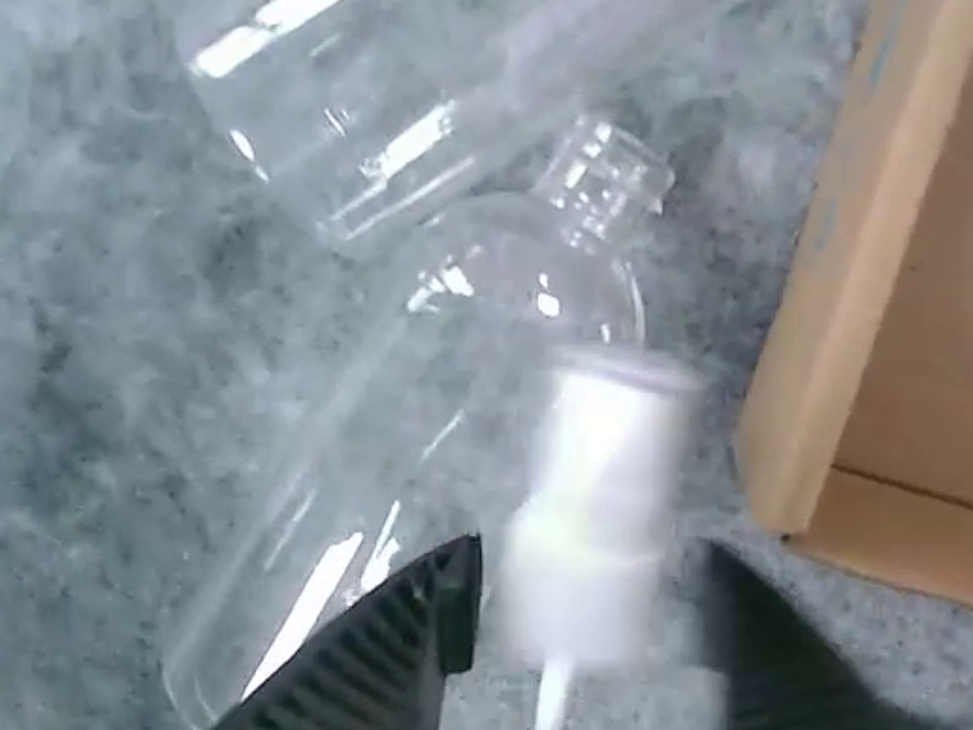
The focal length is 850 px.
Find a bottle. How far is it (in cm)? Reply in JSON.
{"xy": [413, 460], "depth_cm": 16.1}
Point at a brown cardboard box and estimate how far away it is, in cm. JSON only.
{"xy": [947, 435], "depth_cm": 15.0}
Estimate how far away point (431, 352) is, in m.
0.157
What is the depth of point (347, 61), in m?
0.149
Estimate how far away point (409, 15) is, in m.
0.147
